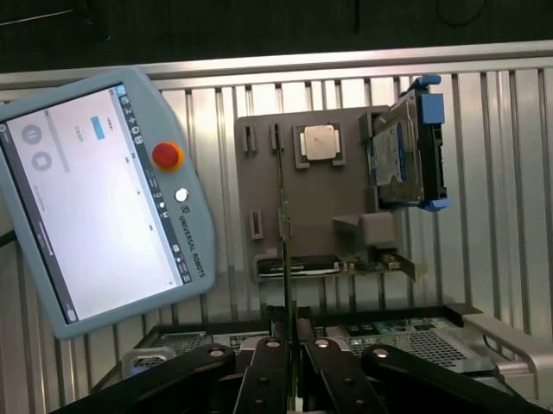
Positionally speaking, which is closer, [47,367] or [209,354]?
[209,354]

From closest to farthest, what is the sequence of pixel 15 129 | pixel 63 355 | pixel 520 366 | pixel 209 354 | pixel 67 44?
pixel 209 354 → pixel 520 366 → pixel 15 129 → pixel 63 355 → pixel 67 44

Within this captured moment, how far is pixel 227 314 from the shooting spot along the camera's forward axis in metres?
0.46

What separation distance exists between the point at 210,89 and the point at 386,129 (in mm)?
235

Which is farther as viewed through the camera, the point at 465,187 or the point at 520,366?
the point at 465,187

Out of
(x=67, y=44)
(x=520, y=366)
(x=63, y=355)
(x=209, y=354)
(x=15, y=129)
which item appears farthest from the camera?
(x=67, y=44)

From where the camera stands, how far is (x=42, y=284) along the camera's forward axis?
415 mm

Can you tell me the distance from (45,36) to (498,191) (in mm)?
1553

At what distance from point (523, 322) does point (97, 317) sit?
565mm

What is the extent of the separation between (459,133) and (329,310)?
299 mm

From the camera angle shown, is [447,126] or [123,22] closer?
[447,126]

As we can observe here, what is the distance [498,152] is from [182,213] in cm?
43.1

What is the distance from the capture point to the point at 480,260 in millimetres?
461

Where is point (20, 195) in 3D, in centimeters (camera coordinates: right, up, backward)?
(-31.2, 1.9, -41.1)

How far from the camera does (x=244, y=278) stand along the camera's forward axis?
456mm

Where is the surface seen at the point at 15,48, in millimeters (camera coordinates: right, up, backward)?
(-973, 609, -1262)

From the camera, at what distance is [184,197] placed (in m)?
0.42

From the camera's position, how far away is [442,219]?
1.510 ft

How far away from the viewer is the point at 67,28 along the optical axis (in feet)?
4.15

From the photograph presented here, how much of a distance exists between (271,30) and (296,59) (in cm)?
97.6

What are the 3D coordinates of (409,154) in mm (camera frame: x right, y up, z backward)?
(127, 53, -320)

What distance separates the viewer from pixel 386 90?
0.46m

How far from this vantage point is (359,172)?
0.45 metres
